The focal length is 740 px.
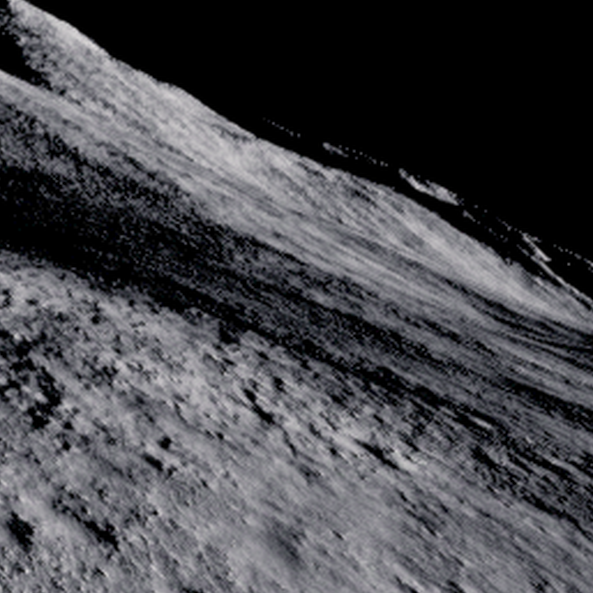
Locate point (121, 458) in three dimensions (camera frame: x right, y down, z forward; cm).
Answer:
(-267, 247, 1074)

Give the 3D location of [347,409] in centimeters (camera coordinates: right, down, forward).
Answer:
(139, 359, 2340)

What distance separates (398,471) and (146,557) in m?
10.9

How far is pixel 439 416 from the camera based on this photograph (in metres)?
28.4

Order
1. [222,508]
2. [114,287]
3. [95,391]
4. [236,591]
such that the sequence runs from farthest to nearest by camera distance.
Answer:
1. [114,287]
2. [95,391]
3. [222,508]
4. [236,591]

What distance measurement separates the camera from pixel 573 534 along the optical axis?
61.3 ft

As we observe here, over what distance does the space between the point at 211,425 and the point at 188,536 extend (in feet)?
20.1

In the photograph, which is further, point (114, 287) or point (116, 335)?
point (114, 287)

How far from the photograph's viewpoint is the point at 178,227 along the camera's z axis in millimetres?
70475

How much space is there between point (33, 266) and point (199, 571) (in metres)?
27.8

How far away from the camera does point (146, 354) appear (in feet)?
65.4

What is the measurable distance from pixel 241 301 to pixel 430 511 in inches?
1115

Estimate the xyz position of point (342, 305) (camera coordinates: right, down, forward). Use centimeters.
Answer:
(293, 90, 5624)

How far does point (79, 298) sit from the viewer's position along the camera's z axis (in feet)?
87.6

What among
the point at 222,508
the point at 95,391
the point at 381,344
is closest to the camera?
the point at 222,508

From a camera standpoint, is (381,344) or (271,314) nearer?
(271,314)

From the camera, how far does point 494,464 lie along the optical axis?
2343 cm

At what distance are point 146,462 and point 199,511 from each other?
1.49 meters

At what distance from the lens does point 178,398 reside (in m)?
16.3

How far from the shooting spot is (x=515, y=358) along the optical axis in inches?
2491

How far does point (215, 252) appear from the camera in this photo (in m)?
62.0

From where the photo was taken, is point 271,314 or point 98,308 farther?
point 271,314

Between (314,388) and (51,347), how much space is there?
10777mm
